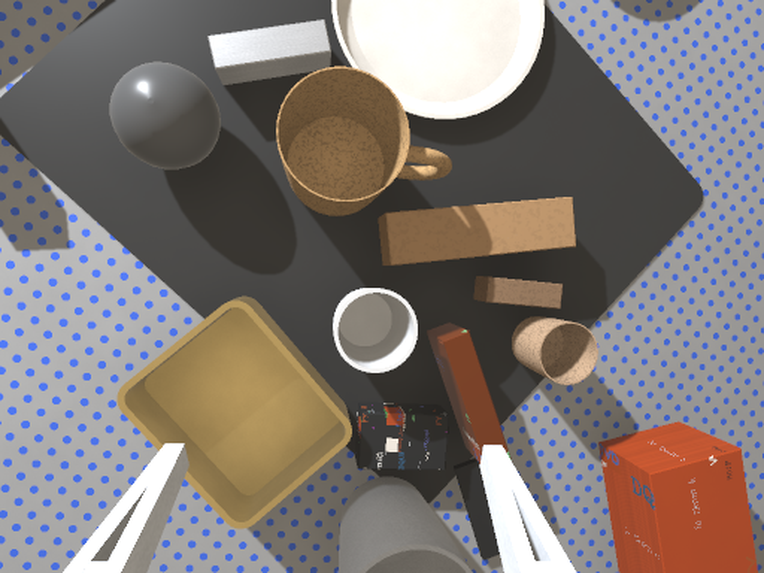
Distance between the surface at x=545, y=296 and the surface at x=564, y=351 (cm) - 6cm
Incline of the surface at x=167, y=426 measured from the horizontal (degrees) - 89 deg
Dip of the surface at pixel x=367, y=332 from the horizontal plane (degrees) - 0 deg
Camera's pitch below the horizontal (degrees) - 81 deg
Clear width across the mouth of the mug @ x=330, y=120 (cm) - 7cm
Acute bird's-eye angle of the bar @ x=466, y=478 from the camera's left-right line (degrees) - 73 deg
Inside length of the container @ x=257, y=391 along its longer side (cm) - 12cm
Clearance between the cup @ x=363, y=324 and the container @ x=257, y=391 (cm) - 3cm
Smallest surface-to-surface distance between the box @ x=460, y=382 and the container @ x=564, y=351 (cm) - 4cm
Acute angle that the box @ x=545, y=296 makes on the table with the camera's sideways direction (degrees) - 6 deg
